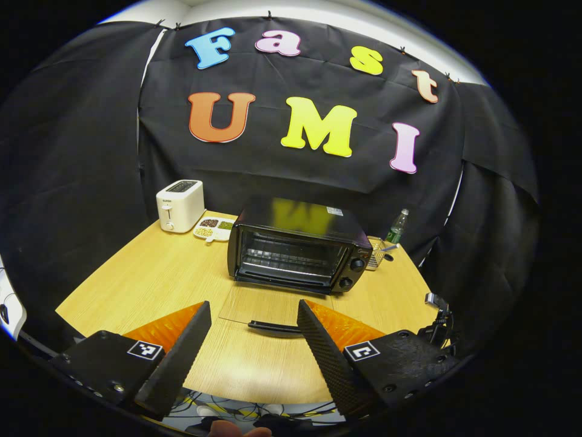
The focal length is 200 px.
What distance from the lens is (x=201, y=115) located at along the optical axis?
26.98 inches

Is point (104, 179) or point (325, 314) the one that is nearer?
point (325, 314)

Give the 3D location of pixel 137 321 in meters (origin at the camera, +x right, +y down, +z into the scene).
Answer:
(-0.317, 0.255, 0.259)

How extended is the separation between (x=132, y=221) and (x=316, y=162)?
953 mm

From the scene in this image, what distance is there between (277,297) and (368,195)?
2.178 feet

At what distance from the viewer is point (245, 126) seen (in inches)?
29.29

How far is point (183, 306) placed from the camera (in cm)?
35.0

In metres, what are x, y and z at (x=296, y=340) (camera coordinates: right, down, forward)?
(0.024, 0.290, 0.336)

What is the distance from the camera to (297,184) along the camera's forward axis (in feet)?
2.768

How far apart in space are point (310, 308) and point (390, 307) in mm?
464

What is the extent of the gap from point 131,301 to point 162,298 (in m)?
0.083

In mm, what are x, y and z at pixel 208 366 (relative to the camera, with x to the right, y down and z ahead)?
(-136, 312, 231)

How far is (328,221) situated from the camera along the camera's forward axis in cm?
47.7

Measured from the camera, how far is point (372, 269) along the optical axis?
23.25 inches

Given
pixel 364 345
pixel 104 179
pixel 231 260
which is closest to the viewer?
pixel 364 345

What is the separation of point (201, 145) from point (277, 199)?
50.2cm

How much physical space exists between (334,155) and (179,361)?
0.885 meters

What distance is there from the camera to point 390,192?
840 millimetres

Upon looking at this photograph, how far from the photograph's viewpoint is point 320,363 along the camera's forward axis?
84mm

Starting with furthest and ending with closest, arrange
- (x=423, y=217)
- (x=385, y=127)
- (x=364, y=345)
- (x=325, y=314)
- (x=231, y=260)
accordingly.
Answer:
(x=423, y=217) > (x=385, y=127) > (x=231, y=260) > (x=325, y=314) > (x=364, y=345)

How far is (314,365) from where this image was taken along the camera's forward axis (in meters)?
0.278

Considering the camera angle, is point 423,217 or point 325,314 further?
point 423,217

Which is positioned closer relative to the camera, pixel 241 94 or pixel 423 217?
pixel 241 94
